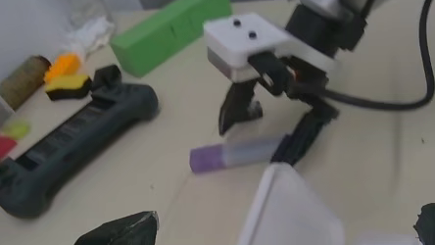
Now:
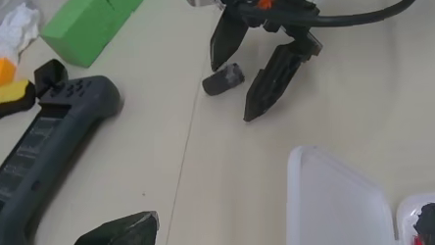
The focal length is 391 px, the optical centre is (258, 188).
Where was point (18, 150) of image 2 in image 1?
[62, 127]
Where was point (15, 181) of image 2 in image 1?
[52, 150]
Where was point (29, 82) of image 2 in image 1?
[89, 78]
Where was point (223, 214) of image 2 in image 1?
[213, 216]
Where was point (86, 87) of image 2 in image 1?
[133, 92]
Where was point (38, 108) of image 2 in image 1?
[89, 99]
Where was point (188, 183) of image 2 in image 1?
[192, 186]
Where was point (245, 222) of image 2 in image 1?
[228, 226]
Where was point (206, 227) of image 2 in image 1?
[195, 223]
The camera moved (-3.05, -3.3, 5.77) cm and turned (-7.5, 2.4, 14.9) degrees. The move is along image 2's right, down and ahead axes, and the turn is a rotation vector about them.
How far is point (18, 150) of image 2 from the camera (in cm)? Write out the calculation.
Same point in image 1: (62, 127)
Lens distortion: small
With the camera's turn undone = (62, 127) rotated by (7.5, -2.4, -14.9) degrees = (20, 130)
Shift in y = 130 − 150 = -20 px
Pixels from centre = 130 − 188 = -58 px
Depth = (focal length × move down − pixels from centre × move ahead) ÷ shift = (391 × (-3.3) − (-58) × 5.77) ÷ (-20) = (-1290.3 − (-334.66)) ÷ (-20) = -955.64 ÷ (-20) = 47.8 cm
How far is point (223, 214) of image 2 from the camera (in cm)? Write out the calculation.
Same point in image 1: (213, 216)
Lens distortion: small
With the camera's turn undone = (213, 216) rotated by (7.5, -2.4, -14.9) degrees = (199, 178)
Shift in y = 178 − 214 = -36 px
Pixels from centre = 178 − 188 = -10 px
Depth = (focal length × move down − pixels from centre × move ahead) ÷ shift = (391 × (-3.3) − (-10) × 5.77) ÷ (-36) = (-1290.3 − (-57.7)) ÷ (-36) = -1232.6 ÷ (-36) = 34.2 cm
